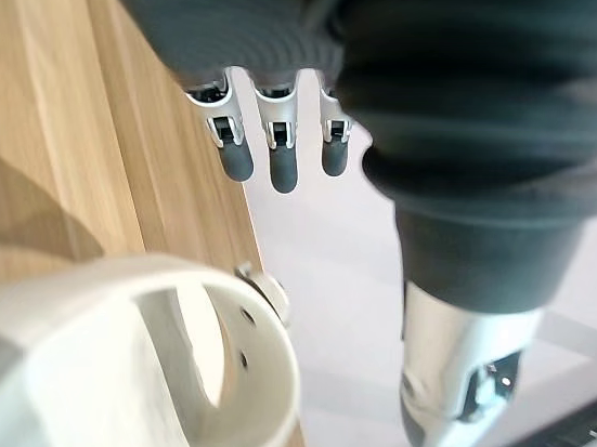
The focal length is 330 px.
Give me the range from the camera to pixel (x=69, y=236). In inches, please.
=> around 5.2 in
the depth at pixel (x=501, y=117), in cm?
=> around 4.3 cm
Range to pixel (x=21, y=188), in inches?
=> around 4.4 in
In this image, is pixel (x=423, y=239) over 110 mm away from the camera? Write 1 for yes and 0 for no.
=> 0
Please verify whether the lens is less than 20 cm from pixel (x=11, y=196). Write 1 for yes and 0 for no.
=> 1
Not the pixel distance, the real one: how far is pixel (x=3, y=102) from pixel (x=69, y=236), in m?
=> around 0.050 m
